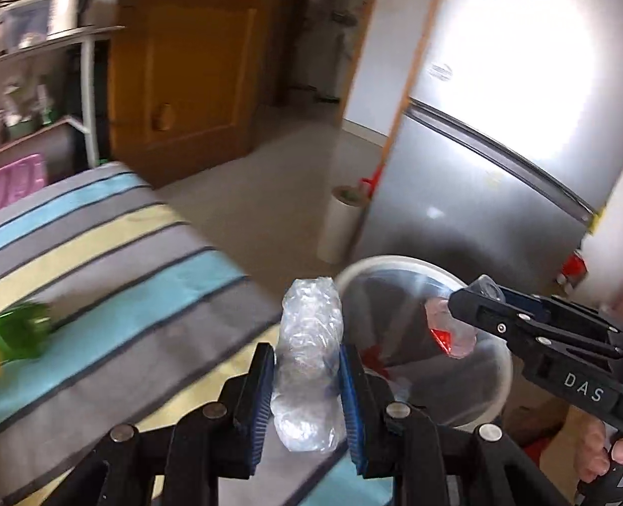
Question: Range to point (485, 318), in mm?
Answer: 146 mm

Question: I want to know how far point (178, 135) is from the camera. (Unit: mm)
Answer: 1166 mm

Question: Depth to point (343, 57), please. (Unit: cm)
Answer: 306.0 cm

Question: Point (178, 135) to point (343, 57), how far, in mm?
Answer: 2759 mm

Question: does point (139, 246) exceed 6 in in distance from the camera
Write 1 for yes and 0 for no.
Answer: 1

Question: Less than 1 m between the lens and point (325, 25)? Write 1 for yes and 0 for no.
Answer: 0

